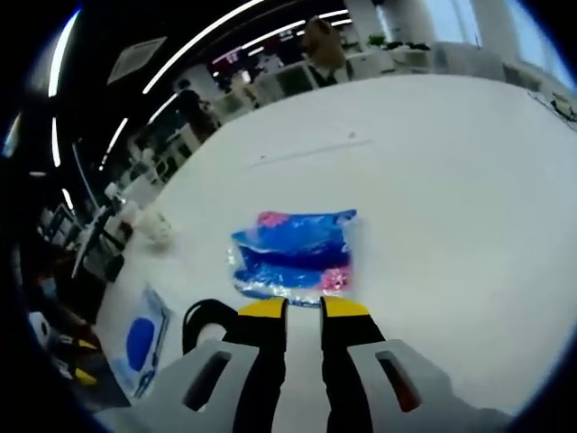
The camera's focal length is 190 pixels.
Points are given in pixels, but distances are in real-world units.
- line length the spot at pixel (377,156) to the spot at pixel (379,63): 291.9 cm
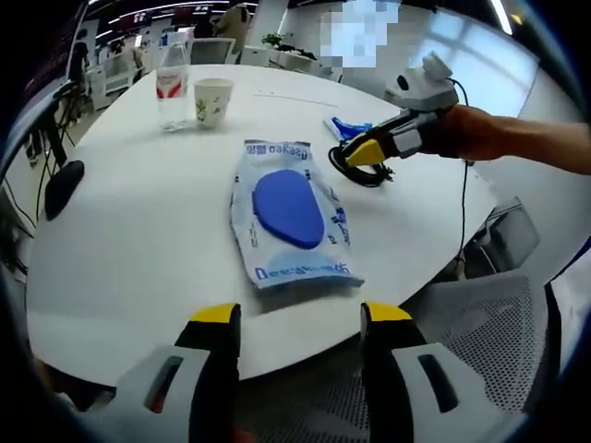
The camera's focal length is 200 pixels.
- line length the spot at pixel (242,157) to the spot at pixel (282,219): 10.8 cm
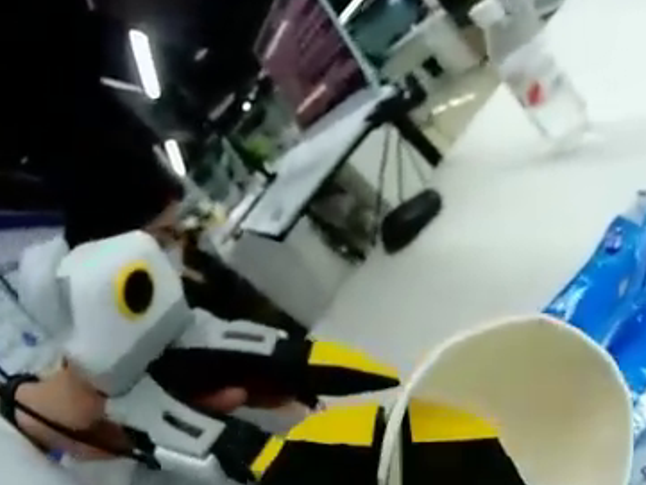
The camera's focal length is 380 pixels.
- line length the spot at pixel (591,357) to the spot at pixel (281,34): 67.5 cm
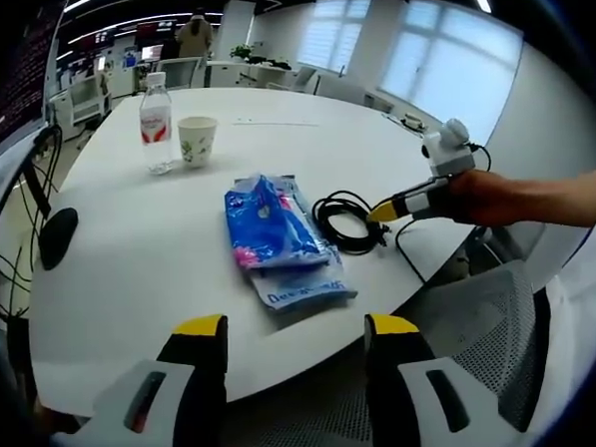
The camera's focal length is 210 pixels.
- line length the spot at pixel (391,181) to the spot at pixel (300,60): 434.2 cm
